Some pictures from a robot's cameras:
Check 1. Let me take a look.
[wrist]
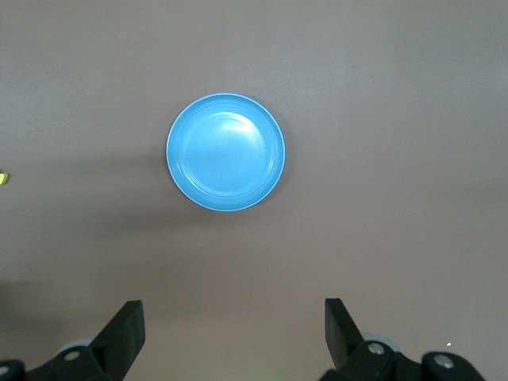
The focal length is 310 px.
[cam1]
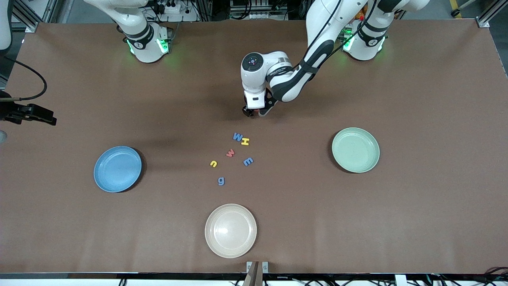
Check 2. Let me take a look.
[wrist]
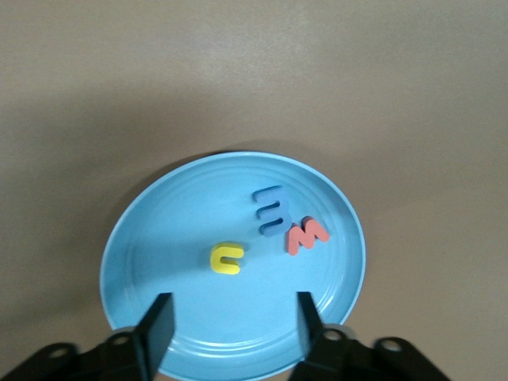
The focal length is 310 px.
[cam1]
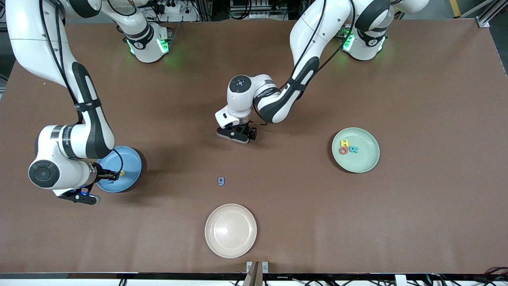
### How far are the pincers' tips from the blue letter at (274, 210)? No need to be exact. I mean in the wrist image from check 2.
Roughly 3 inches.

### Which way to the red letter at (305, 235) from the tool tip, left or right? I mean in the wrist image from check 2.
For the red letter at (305, 235), it's right.

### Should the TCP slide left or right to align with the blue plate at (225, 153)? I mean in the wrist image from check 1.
From what I can see, left.

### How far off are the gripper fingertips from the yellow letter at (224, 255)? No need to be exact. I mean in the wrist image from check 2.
Roughly 3 inches.

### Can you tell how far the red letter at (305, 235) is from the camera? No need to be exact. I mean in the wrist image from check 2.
It's 10 inches away.

